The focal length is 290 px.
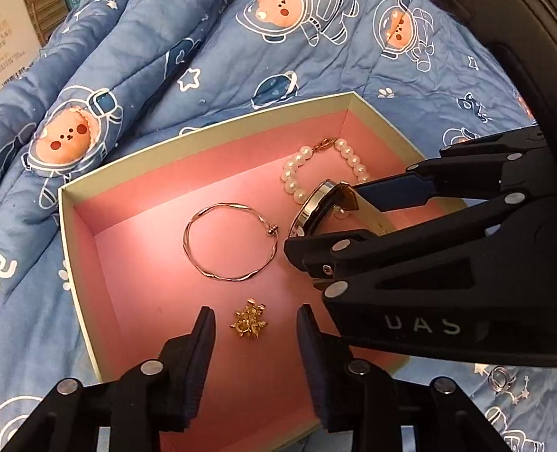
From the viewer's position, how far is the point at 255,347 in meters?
0.138

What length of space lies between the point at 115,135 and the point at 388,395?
207 millimetres

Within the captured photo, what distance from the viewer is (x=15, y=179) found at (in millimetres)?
124

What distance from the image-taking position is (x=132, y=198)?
158 mm

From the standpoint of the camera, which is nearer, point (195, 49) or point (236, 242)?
point (236, 242)

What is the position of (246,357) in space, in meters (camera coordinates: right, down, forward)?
(-0.015, 0.066, 0.135)

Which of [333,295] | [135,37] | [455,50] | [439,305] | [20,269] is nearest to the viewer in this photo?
[439,305]

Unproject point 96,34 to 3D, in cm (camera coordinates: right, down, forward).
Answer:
(-15.7, -17.4, 17.9)

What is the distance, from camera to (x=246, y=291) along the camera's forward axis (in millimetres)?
154

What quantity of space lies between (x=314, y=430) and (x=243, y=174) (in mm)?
161

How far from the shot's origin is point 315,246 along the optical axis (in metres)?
0.125

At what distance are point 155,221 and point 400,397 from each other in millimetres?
162

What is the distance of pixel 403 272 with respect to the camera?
0.065m

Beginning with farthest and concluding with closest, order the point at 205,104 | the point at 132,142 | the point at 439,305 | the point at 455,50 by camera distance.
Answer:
the point at 455,50, the point at 205,104, the point at 132,142, the point at 439,305

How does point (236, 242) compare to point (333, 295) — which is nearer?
point (333, 295)

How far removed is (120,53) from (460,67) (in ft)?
1.310

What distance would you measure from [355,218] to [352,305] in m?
0.112

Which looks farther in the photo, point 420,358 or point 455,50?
point 455,50

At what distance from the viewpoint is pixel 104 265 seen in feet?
0.494

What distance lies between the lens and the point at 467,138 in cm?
25.3

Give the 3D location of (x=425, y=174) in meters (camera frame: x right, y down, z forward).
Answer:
(0.074, -0.026, 0.131)

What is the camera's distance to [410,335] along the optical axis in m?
0.063

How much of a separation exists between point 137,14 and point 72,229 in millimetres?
163
